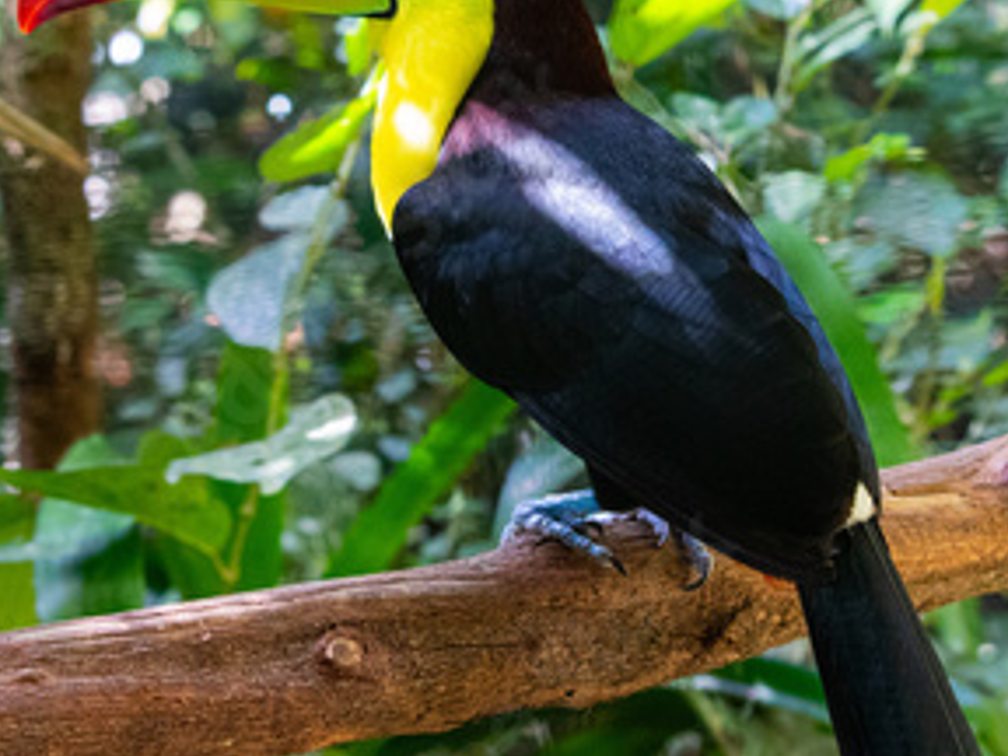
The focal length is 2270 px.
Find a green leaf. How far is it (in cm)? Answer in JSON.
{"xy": [845, 337], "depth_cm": 94.0}
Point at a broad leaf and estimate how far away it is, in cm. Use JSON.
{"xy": [134, 491], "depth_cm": 91.3}
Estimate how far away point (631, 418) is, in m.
0.772
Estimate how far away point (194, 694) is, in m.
0.705
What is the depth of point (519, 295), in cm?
79.7
